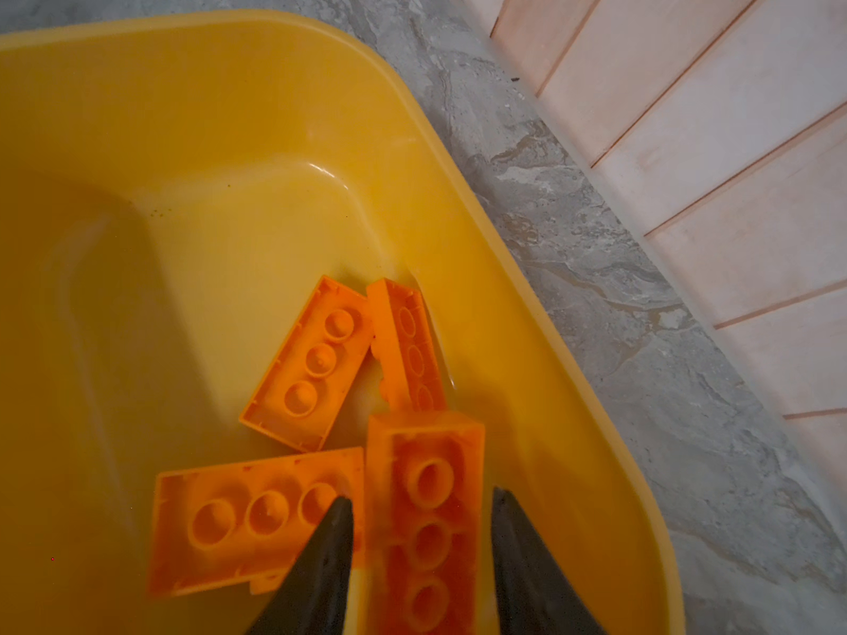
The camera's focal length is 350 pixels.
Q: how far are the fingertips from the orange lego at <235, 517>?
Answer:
around 6.2 cm
